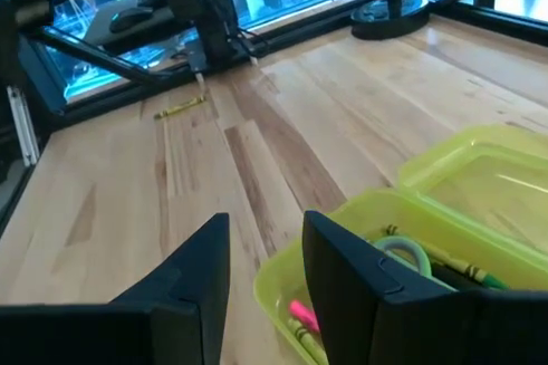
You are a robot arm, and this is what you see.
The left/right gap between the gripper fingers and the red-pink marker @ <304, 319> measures 4.1 cm to the right.
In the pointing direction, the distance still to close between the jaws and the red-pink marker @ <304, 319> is 10.0 cm.
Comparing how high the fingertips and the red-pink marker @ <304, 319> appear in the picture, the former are higher.
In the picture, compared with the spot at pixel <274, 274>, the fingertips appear higher.
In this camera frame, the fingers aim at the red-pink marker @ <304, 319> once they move down.
